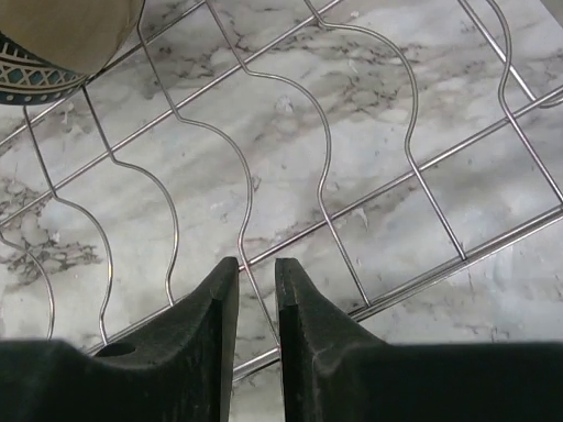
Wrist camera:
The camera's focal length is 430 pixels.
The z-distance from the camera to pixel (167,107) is 0.24m.
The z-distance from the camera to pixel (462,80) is 0.20m.
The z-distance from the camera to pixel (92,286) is 0.24m.
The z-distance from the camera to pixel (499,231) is 0.19m.
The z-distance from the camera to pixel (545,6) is 0.19m.
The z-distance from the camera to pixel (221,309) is 0.10m.
